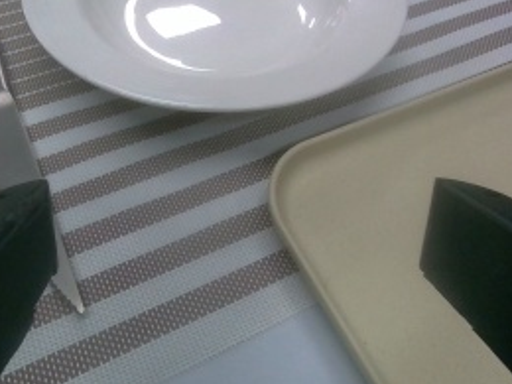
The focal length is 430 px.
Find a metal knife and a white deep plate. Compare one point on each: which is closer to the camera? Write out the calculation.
Metal knife: pixel (10, 136), depth ≈ 21.2 cm
White deep plate: pixel (213, 2), depth ≈ 26.9 cm
Depths: 21.2 < 26.9
Answer: metal knife
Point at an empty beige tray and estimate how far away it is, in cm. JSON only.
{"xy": [469, 132], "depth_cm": 21.8}
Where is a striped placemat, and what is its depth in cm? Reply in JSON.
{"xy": [174, 192], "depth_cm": 19.7}
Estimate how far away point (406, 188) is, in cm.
20.0
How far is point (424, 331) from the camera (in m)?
0.165
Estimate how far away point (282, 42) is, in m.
0.245
